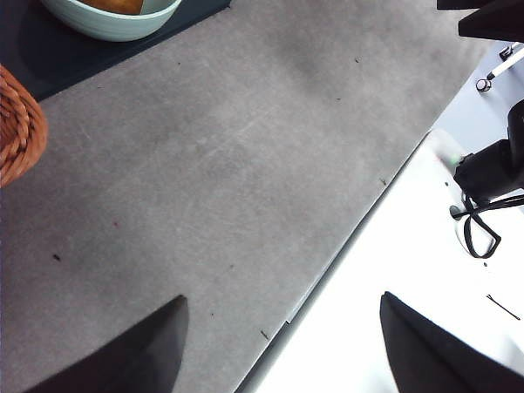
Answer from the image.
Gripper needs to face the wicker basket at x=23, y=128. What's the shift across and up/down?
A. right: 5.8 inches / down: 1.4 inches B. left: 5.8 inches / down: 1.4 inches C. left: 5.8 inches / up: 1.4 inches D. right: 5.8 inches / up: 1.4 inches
C. left: 5.8 inches / up: 1.4 inches
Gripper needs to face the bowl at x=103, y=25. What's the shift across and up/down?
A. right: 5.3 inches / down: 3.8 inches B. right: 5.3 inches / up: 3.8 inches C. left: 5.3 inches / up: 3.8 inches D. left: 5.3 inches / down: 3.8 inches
C. left: 5.3 inches / up: 3.8 inches
